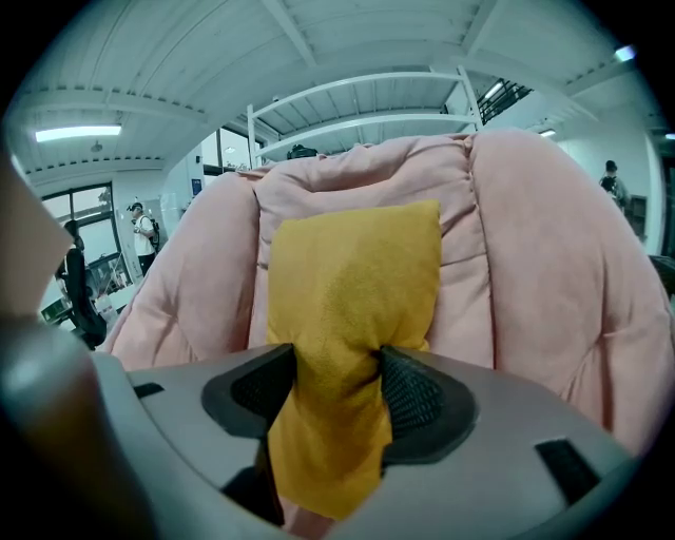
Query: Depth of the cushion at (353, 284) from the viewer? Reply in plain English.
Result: Estimated at 9.2 cm.
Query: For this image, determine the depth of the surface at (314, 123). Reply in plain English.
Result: Roughly 149.5 cm.
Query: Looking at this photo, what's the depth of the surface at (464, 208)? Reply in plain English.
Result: It's roughly 17.3 cm from the lens.
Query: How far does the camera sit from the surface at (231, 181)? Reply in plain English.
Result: Depth: 28.1 cm.
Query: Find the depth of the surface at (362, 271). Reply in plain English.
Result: 9.4 cm or so.
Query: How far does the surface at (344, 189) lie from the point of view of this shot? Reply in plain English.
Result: Around 21.3 cm.
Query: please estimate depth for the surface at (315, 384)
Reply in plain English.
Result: 8.3 cm or so.
